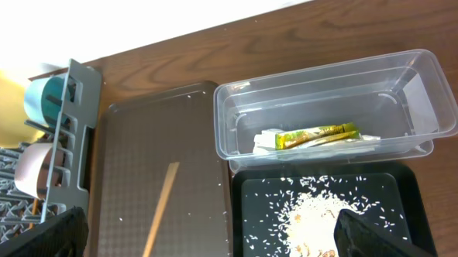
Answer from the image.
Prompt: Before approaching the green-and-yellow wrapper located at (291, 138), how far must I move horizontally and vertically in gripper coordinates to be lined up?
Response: right: 14.0 centimeters; down: 10.7 centimeters

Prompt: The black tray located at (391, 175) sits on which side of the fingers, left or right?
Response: right

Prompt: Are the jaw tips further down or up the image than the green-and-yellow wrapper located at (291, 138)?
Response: down

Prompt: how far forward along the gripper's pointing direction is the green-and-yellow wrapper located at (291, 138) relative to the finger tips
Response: about 31.7 centimeters

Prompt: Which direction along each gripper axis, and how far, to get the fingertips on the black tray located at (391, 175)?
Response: right: 28.9 centimeters; down: 14.6 centimeters; forward: 26.4 centimeters

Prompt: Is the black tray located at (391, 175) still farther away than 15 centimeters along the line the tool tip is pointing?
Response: yep

